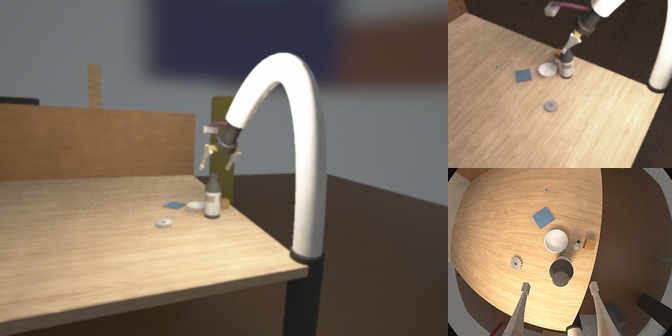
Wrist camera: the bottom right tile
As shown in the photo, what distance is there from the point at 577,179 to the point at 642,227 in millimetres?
1762

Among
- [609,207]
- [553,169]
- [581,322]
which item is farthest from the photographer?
[609,207]

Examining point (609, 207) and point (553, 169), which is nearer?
point (553, 169)

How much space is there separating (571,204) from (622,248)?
123.1 cm

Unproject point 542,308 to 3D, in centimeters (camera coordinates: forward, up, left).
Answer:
(31.5, -26.1, 8.2)

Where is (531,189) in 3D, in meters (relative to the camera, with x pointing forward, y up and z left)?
(0.297, 0.294, 0.133)

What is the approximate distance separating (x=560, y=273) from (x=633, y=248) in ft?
5.175

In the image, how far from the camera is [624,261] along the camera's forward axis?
41.93 inches

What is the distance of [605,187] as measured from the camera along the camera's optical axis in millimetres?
1026

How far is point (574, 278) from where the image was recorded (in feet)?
0.992

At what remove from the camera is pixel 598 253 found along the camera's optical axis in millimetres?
1085

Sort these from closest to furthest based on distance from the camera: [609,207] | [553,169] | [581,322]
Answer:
[553,169]
[581,322]
[609,207]

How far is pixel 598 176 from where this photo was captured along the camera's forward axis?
0.276m

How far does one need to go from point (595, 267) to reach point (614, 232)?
2.021ft

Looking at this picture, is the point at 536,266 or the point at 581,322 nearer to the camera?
the point at 536,266

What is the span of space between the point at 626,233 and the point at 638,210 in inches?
29.79

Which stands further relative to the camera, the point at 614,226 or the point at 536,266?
the point at 614,226

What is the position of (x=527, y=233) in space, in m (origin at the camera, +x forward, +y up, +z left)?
(0.305, 0.073, 0.129)

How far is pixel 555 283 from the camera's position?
142 mm

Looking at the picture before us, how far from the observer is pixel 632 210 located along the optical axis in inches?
39.91

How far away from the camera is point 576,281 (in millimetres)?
303

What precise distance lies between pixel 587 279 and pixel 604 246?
38.08 inches

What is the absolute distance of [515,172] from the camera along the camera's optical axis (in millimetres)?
296
